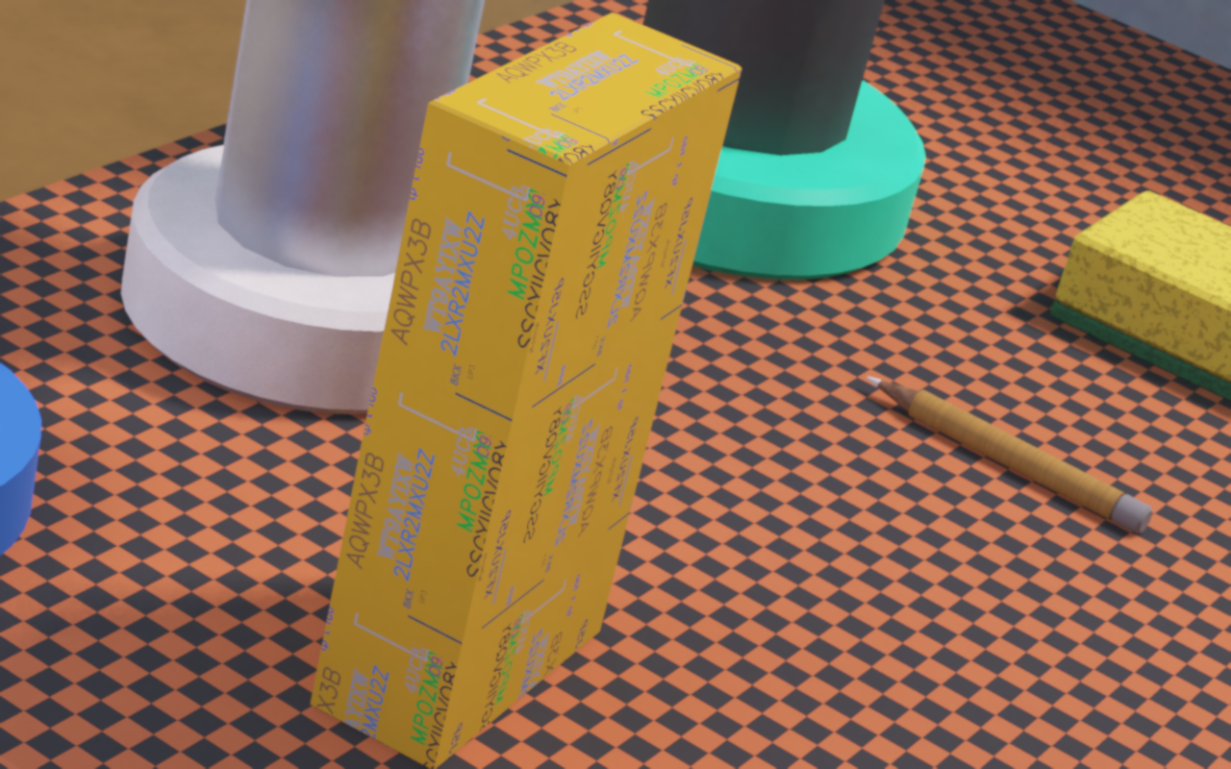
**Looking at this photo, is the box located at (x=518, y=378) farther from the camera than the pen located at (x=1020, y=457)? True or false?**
false

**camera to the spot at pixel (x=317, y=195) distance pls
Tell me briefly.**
The estimated depth of the spot at pixel (x=317, y=195) from the camera is 851 mm.

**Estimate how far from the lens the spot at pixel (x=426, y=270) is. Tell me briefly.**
The distance between the lens and the spot at pixel (x=426, y=270) is 673 mm.

